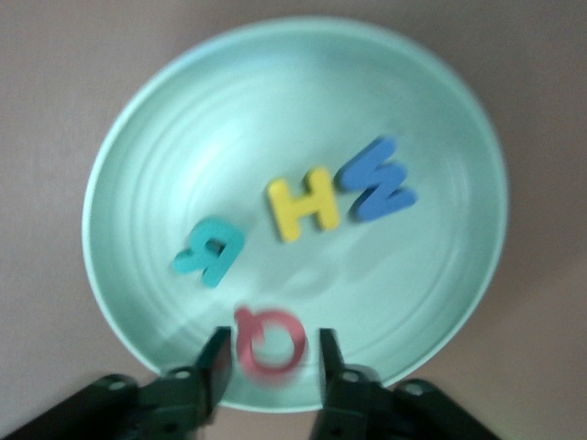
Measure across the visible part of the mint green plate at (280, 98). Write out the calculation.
Actual size ≈ 19.2 cm
Edges: (90, 279), (498, 146)
Apparent size = √((498 − 90)² + (279 − 146)²) = 429 px
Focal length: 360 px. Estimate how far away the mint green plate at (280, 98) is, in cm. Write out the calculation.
Depth = focal length × actual size ÷ apparent size = 360 × 19.2 ÷ 429 = 16.1 cm
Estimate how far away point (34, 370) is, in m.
0.202
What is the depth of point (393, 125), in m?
0.172
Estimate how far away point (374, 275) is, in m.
0.204
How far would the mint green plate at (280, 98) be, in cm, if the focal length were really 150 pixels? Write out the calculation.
Depth = focal length × actual size ÷ apparent size = 150 × 19.2 ÷ 429 = 6.7 cm
